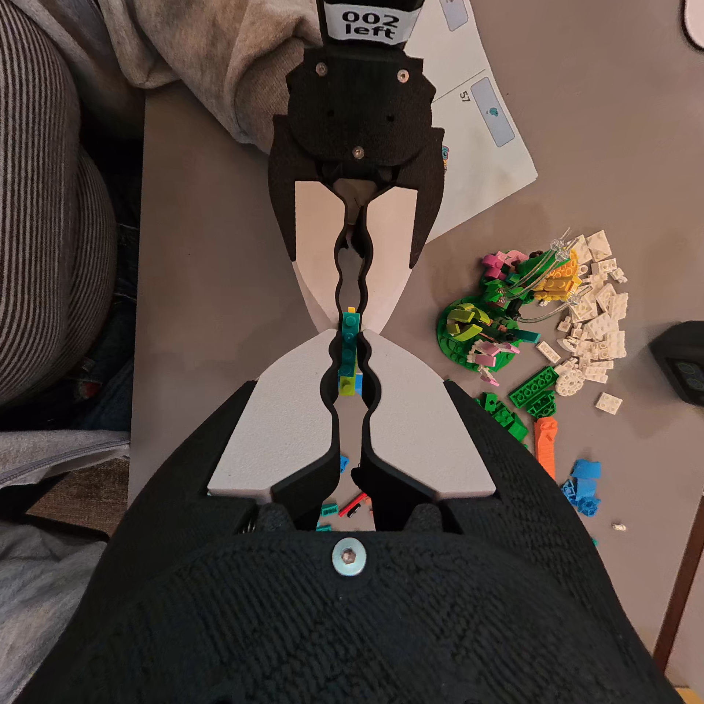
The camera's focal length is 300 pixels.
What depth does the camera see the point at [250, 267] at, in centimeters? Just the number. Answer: 26.2
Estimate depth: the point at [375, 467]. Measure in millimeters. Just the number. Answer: 70
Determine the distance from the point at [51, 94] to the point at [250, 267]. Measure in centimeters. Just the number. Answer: 15.8
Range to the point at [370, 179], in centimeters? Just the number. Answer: 16.7
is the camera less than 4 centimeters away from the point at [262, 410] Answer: nope
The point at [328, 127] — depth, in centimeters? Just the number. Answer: 14.8
